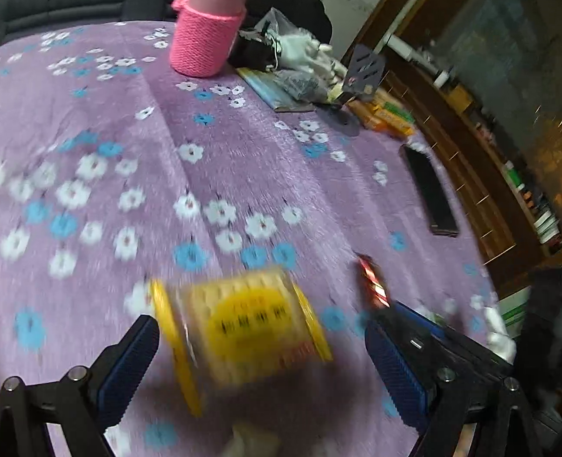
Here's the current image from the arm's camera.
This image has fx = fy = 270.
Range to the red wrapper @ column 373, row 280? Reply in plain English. Somewhere near 7.8 inches.
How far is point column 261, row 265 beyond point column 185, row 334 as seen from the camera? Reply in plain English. Roughly 2.4 inches farther from the camera.
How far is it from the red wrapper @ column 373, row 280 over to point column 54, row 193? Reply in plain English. The distance is about 10.0 inches.
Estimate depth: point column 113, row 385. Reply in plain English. That's 2.4 inches.
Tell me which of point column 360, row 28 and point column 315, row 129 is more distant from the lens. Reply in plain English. I think point column 360, row 28.
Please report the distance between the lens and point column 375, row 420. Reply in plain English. Estimated at 6.4 inches.
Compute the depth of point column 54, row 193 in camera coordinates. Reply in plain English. About 5.6 inches from the camera.
